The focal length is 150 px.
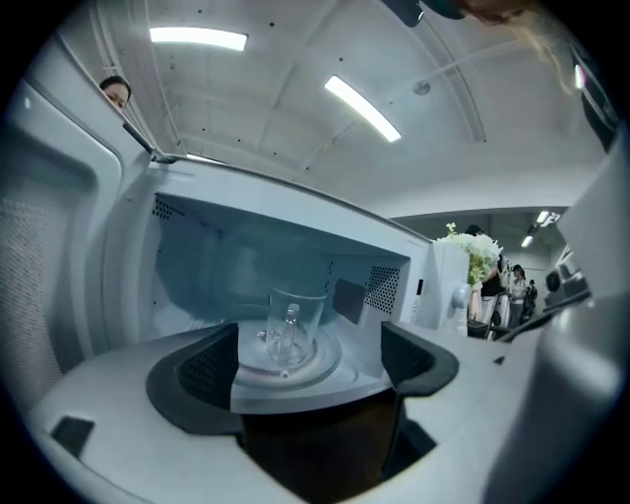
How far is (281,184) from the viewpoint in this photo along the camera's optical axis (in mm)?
117

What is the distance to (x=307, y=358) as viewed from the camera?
0.19m

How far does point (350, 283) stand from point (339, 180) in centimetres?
521.8

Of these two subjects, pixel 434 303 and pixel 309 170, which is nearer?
pixel 434 303

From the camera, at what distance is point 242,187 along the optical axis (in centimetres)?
10.7

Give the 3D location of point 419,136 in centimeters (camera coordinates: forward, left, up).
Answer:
(212.0, -206.8, 228.8)

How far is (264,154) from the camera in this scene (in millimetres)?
3959

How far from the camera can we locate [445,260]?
16.5cm

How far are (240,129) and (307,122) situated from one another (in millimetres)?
1815

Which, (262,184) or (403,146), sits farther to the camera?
(403,146)

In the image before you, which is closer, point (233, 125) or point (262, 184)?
point (262, 184)

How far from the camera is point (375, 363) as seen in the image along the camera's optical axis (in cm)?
17.7

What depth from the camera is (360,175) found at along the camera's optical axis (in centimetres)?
400.4

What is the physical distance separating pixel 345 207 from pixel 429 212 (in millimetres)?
3220

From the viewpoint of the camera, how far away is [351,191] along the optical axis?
4.34m

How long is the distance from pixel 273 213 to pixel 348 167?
4713 mm

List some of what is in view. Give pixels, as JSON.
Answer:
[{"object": "clear glass cup", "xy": [293, 326]}]

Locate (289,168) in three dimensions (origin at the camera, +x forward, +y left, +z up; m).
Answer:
(4.567, 0.837, 2.799)
